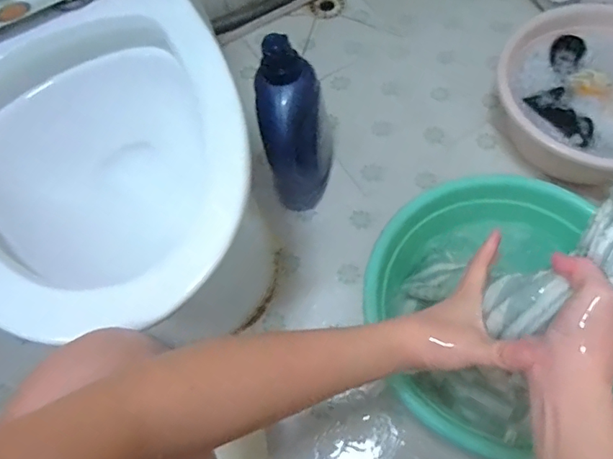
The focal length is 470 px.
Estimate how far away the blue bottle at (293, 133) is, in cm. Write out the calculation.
Edge pixels: (270, 32), (313, 208)
Actual span ≈ 30.7 cm
Apparent span = √((313 - 270)² + (208 - 32)²) = 181 px
Depth = focal length × actual span / apparent span = 470 × 30.7 / 181 = 79.7 cm
